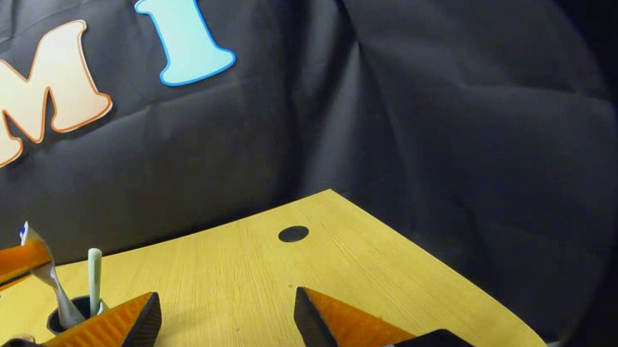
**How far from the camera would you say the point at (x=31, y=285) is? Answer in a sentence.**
Measured from the camera, the point at (x=31, y=285) is 299 millimetres away.

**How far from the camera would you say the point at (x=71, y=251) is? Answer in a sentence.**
Measured from the camera, the point at (x=71, y=251) is 435 millimetres away.

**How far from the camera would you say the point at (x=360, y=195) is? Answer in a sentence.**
Measured from the camera, the point at (x=360, y=195) is 658 millimetres away.

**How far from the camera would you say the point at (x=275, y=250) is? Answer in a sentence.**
Measured from the camera, the point at (x=275, y=250) is 387 millimetres away.

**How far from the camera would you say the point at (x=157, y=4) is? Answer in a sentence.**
Measured from the camera, the point at (x=157, y=4) is 437 millimetres away.

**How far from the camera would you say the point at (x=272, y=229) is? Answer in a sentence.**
Measured from the camera, the point at (x=272, y=229) is 463 millimetres away.

